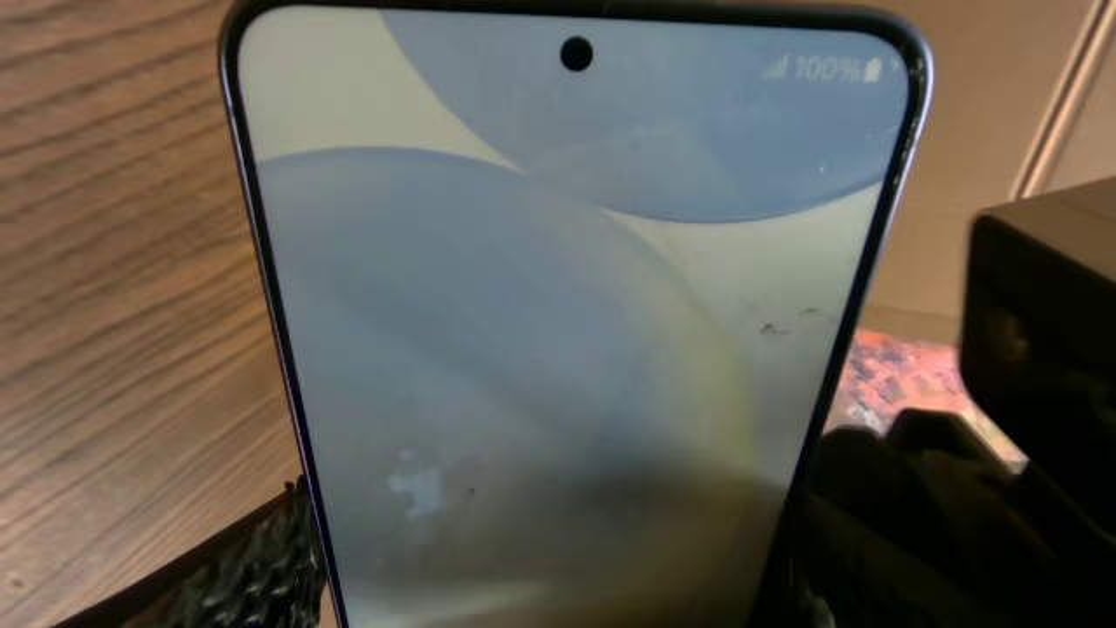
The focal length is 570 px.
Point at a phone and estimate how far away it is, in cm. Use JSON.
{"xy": [571, 189], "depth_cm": 6.5}
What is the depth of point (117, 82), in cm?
16.6
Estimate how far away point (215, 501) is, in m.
0.225
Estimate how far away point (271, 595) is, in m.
0.077
